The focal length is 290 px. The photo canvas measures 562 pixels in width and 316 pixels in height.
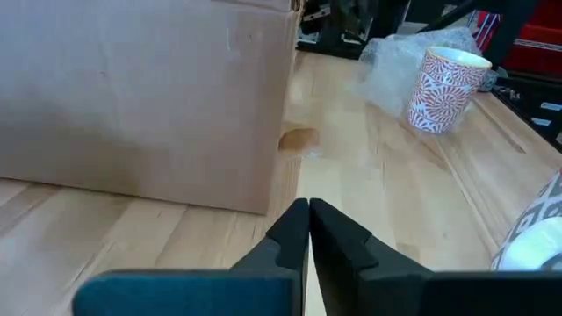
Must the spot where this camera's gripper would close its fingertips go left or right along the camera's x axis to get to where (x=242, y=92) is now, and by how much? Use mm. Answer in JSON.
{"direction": "left", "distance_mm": 38}

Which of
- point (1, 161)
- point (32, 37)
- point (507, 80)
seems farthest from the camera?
point (507, 80)

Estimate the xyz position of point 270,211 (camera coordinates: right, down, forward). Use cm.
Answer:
(-1.2, 4.5, 25.6)

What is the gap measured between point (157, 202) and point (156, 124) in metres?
0.079

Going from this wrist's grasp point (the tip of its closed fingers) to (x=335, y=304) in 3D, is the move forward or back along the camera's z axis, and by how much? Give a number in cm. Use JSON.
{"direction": "back", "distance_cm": 3.6}

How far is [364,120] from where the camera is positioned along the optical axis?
1.360 ft

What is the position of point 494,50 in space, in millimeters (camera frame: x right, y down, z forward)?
(511, -269, 680)

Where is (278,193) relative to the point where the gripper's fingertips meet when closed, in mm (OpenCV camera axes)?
(-15, 12, 165)

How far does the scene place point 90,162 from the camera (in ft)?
0.759

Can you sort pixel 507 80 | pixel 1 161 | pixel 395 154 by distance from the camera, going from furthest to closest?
1. pixel 507 80
2. pixel 395 154
3. pixel 1 161

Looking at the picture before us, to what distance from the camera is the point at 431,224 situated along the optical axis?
0.886 feet

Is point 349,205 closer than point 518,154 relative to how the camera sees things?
Yes

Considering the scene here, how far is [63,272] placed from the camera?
0.632 ft

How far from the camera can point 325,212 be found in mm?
90

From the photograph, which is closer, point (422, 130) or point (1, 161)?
point (1, 161)

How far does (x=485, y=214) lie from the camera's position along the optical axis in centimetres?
29.0

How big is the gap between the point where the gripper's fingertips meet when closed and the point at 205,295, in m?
0.077

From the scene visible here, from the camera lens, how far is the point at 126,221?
230mm

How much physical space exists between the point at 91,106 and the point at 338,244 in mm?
207

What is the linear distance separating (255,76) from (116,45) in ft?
0.288

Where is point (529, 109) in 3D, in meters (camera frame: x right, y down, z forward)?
(0.626, -0.133, 0.714)

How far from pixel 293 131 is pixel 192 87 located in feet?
0.625

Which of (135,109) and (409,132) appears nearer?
(135,109)

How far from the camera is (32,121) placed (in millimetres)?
208

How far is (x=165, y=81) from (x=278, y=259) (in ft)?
0.543

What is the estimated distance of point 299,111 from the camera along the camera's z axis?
407 mm

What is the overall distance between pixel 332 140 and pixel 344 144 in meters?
0.016
